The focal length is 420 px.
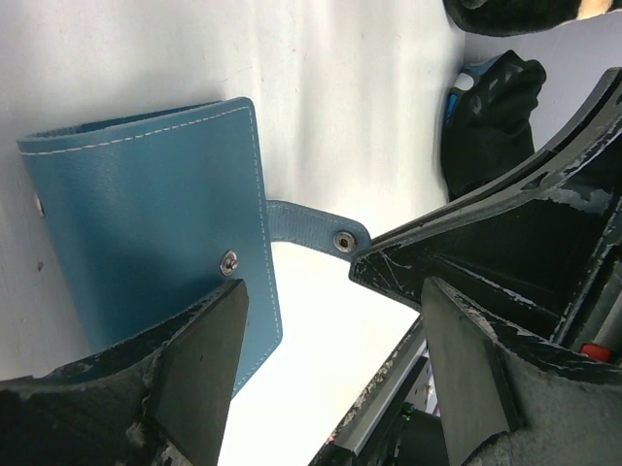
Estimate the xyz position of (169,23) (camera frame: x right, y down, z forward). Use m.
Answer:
(-0.045, -0.067, 0.136)

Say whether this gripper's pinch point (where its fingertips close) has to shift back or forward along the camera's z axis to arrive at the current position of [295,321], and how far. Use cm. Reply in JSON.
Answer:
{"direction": "forward", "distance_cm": 7.6}

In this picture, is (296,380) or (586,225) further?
(296,380)

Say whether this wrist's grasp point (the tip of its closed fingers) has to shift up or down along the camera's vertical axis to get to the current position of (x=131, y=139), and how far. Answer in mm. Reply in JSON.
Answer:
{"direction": "up", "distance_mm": 42}

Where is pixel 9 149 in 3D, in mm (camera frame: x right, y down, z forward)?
(-71, -20, 103)

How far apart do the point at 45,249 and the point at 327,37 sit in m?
0.166

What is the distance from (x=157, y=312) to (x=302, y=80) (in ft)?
0.430

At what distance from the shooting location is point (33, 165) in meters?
0.101

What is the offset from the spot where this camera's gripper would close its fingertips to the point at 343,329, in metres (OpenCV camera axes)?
(0.014, 0.046, 0.131)

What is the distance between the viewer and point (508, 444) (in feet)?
0.233

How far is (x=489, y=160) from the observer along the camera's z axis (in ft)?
1.353

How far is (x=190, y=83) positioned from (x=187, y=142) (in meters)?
0.035

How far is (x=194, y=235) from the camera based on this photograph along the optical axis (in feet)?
0.426

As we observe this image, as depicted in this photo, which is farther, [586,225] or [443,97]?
[443,97]

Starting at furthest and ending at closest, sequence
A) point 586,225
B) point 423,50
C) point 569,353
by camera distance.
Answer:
point 423,50
point 586,225
point 569,353

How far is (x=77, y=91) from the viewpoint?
11.5 cm

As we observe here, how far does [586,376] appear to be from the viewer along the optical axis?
0.062 m

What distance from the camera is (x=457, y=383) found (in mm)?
102

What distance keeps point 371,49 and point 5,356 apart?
0.792 ft

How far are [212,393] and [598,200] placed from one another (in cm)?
12.1

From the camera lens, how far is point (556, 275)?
5.19 inches

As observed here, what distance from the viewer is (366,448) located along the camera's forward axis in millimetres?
339

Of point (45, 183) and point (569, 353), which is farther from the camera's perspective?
point (45, 183)

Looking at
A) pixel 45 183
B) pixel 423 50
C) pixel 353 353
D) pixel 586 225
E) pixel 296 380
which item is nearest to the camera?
pixel 45 183

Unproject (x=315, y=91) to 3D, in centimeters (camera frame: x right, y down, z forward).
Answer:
(0.3, -7.1, 21.3)

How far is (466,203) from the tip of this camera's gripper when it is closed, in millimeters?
59

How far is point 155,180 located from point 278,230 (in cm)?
6.7
